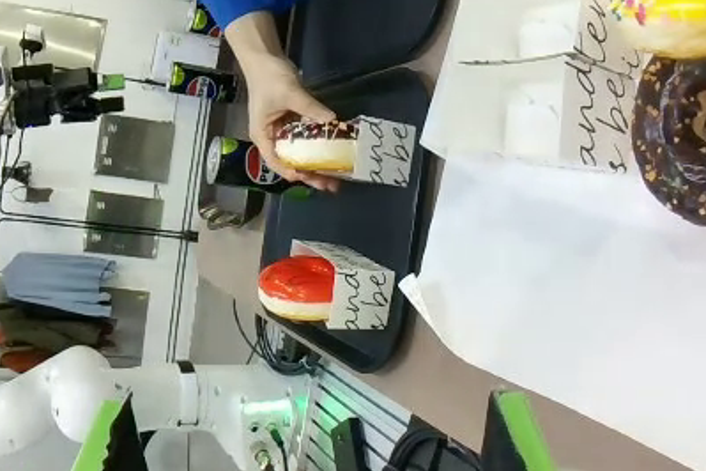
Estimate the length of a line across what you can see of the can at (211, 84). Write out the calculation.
True span: about 11.2 cm
Endpoints: (170, 76), (236, 89)
Apparent span = sqrt((236 - 170)^2 + (89 - 76)^2) = 67 px
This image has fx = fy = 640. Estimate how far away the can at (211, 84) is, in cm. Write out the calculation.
Distance = focal length * true span / apparent span = 640 * 11.2 / 67 = 107.0 cm
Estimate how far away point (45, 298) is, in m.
3.49
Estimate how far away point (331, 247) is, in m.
0.62
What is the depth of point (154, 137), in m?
3.66
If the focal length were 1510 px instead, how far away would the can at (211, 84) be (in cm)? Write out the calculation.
Distance = focal length * true span / apparent span = 1510 * 11.2 / 67 = 252.4 cm
